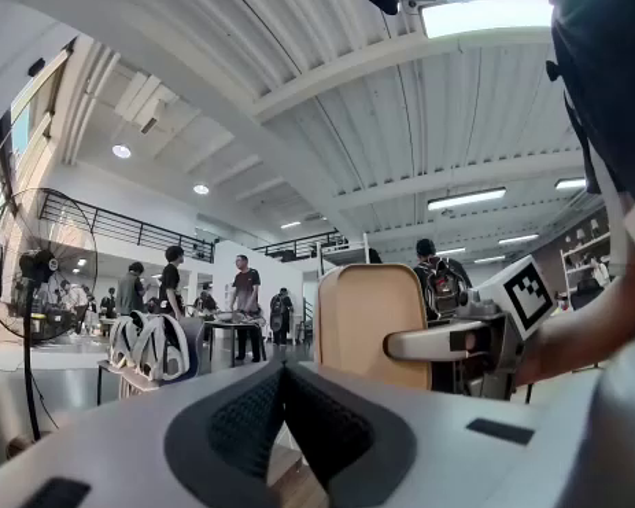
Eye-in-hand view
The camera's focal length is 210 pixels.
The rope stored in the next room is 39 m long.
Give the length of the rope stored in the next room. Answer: The rope is 39 m long.
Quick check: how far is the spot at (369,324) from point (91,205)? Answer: 6.61m
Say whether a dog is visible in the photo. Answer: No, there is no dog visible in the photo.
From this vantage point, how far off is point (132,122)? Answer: 3.21m
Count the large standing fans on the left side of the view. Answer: There is one large standing fan.
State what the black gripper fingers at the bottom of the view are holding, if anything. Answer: Nothing
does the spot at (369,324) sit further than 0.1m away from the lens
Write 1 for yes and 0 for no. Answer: 1
